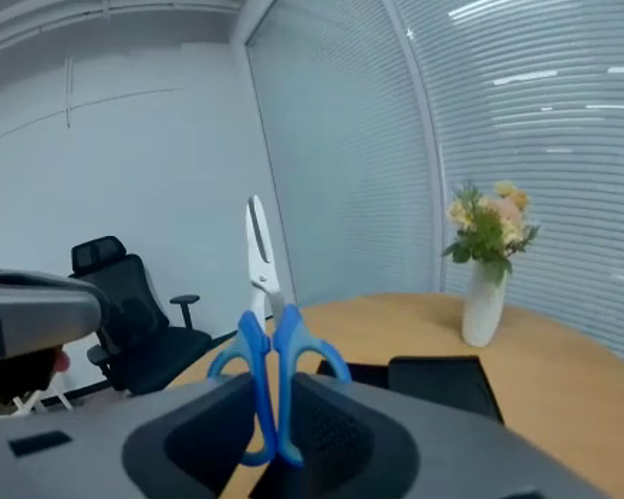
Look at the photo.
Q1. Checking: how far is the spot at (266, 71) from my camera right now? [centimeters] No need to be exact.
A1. Depth: 120 cm.

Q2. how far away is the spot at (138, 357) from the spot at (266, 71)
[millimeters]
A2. Roughly 1941 mm in a straight line.

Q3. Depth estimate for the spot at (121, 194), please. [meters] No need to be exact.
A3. Maybe 1.09 m.

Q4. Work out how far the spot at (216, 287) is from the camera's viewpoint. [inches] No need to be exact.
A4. Maybe 60 in.

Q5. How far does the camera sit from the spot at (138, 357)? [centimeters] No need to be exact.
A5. 85 cm, roughly.

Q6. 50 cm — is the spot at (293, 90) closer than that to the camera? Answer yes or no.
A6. No.

